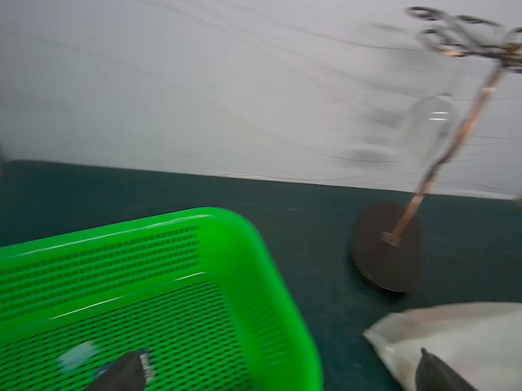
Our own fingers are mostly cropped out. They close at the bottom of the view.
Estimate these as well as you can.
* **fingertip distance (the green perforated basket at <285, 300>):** 20.3 cm.
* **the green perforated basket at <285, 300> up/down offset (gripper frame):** 12.3 cm down.
